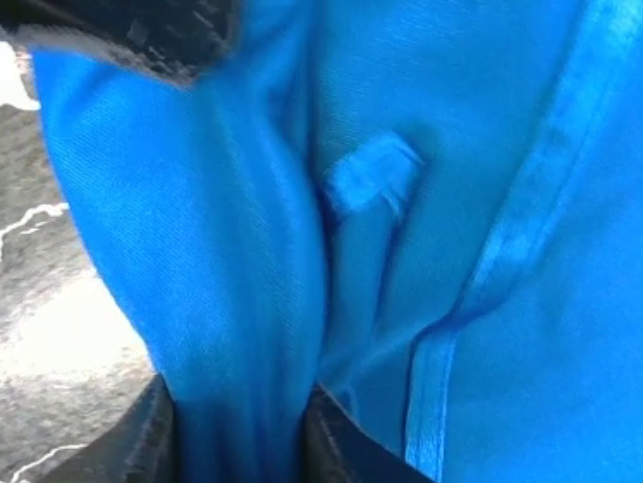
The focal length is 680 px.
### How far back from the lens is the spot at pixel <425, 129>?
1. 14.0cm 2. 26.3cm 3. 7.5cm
1

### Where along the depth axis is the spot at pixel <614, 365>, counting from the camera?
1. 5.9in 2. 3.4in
1

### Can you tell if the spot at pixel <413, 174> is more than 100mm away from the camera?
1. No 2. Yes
2

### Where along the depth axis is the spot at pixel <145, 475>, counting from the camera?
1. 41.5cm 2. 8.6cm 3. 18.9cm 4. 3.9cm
2

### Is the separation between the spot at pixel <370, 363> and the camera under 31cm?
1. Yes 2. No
1

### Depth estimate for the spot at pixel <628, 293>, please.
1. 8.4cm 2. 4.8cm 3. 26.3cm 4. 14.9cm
4

